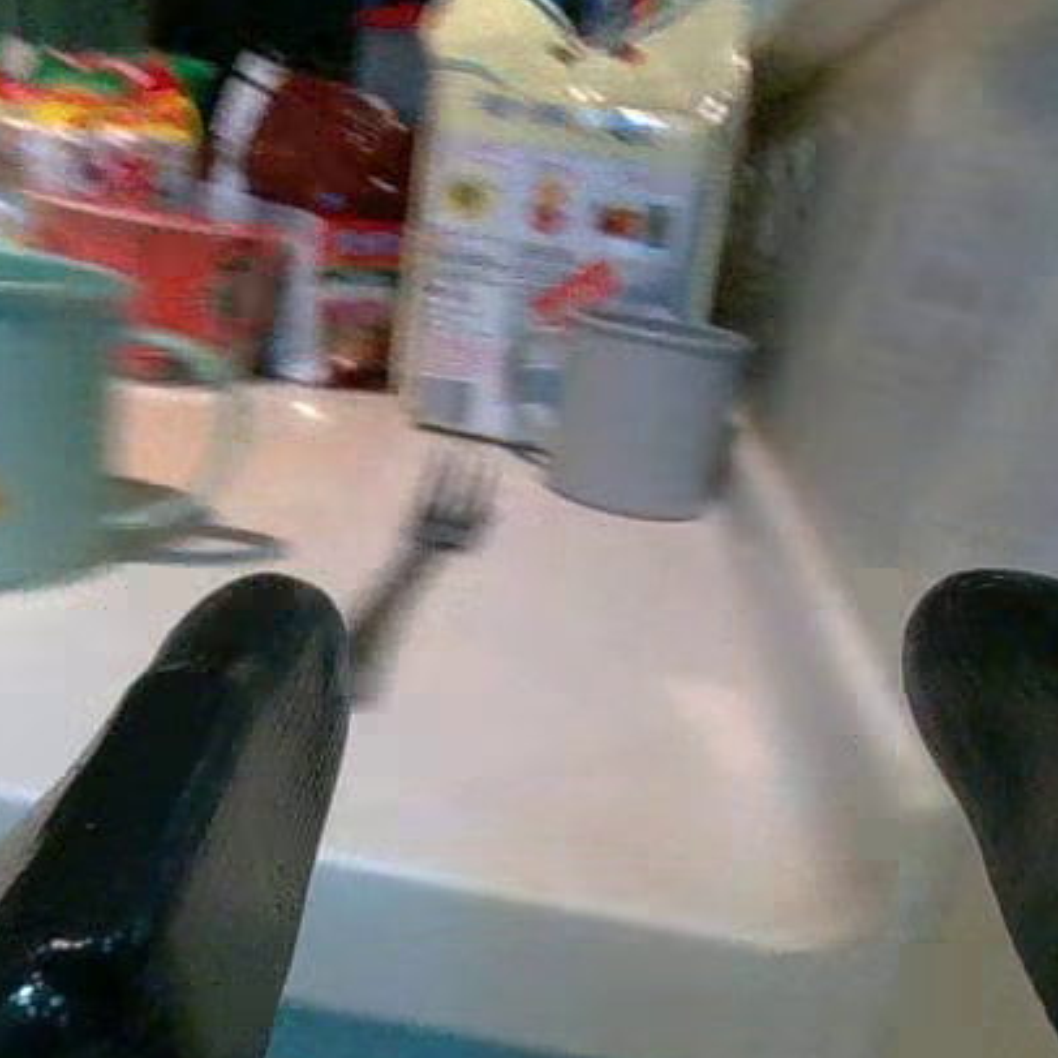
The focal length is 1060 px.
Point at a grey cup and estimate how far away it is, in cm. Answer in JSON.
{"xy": [637, 410], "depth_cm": 45.2}
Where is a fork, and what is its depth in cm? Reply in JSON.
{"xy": [413, 538], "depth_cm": 38.2}
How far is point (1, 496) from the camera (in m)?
0.262
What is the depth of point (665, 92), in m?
0.488
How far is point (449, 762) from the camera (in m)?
0.241
